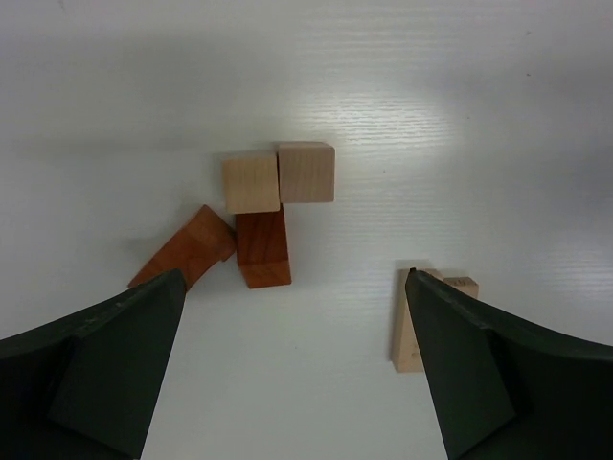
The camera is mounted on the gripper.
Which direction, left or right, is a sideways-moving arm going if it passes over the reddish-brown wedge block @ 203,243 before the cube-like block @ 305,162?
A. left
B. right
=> B
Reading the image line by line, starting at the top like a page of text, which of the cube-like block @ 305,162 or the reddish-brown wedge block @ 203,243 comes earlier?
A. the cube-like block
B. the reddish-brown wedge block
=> A
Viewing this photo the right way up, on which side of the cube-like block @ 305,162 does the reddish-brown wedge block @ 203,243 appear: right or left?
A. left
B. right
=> A
